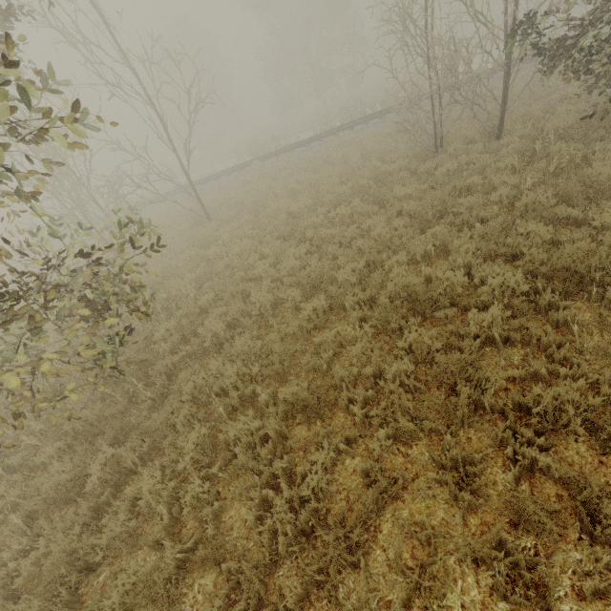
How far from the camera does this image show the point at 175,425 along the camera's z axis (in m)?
5.37

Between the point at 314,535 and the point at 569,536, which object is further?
the point at 314,535

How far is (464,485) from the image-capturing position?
123 inches

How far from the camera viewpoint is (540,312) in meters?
4.66

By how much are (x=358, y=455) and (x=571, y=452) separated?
225 cm

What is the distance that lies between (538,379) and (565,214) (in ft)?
12.8

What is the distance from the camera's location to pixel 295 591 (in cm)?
290

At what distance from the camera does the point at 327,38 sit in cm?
3438

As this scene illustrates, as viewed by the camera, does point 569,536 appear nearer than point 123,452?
Yes

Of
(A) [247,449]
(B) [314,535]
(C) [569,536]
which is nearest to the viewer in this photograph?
(C) [569,536]

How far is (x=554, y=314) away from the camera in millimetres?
4238

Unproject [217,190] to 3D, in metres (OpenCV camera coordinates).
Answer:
(-5.77, -7.52, 19.97)

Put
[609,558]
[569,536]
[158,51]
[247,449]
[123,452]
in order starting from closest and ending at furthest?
[609,558], [569,536], [247,449], [123,452], [158,51]

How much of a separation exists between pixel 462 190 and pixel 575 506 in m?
7.49

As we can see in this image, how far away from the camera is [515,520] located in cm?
288

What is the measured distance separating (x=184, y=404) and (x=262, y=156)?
70.6ft

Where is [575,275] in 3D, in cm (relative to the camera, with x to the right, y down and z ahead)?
(389, -43, 441)

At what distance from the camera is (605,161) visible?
22.1 ft

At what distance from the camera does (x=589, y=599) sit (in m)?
2.33

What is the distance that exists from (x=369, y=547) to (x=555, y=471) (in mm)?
1934

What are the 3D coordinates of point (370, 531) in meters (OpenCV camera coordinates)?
(0.69, 2.40, 3.24)

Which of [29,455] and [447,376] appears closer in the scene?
[447,376]
